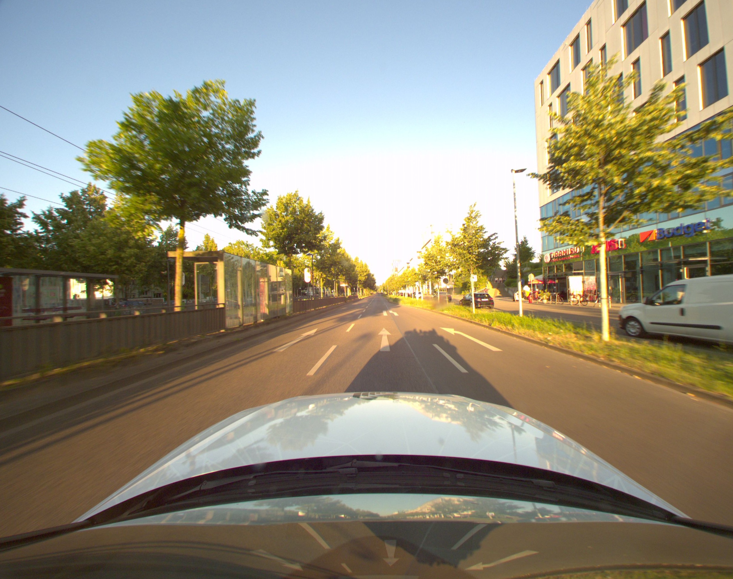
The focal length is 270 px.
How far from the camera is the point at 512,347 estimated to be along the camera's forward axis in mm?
7618

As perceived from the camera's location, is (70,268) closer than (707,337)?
No

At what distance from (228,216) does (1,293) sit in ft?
44.7

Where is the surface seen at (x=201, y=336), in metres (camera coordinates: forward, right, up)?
(7.99, -4.97, -1.39)

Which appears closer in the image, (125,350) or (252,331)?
(125,350)

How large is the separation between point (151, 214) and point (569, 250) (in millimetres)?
32056

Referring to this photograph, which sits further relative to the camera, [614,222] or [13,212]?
[13,212]

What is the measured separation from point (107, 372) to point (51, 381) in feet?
2.77

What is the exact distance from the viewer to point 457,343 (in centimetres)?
837

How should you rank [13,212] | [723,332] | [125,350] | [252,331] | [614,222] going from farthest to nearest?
1. [13,212]
2. [252,331]
3. [614,222]
4. [723,332]
5. [125,350]

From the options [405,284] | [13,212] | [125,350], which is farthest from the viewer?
[405,284]

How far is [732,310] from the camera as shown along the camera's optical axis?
6183mm

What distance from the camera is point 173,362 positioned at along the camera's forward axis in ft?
19.4

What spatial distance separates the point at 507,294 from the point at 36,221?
59.9 m

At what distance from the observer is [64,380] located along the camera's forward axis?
4314mm

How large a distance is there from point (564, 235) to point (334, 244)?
21261 millimetres

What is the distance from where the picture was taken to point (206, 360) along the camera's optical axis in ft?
21.8

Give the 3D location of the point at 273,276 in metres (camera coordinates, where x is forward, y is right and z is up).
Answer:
(13.79, -4.96, 0.56)

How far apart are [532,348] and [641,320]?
13.1ft

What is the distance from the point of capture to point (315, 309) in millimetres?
22274

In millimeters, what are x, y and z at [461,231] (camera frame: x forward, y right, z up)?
(18679, 6123, 3784)

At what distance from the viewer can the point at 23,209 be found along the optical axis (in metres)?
21.2

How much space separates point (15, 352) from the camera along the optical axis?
388cm
